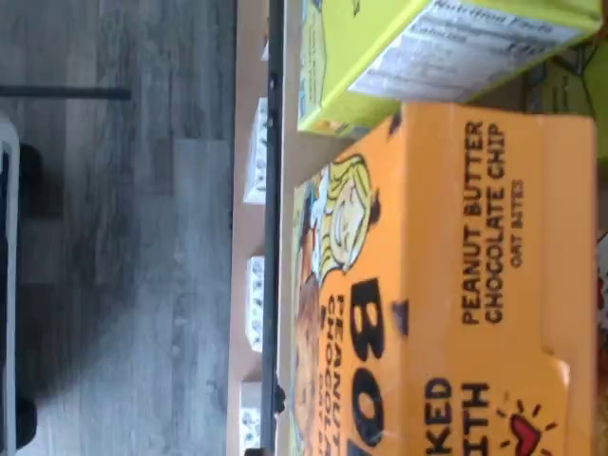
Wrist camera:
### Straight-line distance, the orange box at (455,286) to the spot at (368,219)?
approximately 1.2 inches

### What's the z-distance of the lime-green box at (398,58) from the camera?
approximately 6.9 inches

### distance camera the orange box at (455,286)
approximately 5.0 inches

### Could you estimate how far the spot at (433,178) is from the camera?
approximately 5.1 inches

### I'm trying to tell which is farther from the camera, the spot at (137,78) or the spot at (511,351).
the spot at (137,78)

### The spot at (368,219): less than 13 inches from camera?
yes

